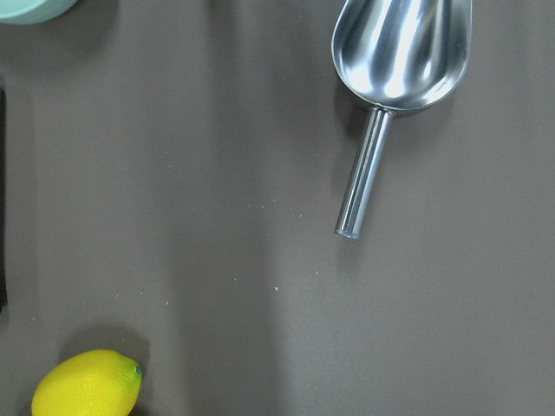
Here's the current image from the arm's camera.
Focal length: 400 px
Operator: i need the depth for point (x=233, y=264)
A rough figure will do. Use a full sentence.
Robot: The distance from the camera to point (x=233, y=264) is 346 mm.
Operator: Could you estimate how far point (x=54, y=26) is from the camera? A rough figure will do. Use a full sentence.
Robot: The range from the camera to point (x=54, y=26) is 350 mm.
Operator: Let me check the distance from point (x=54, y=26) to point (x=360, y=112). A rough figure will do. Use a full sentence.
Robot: Between point (x=54, y=26) and point (x=360, y=112), the distance is 277 mm.
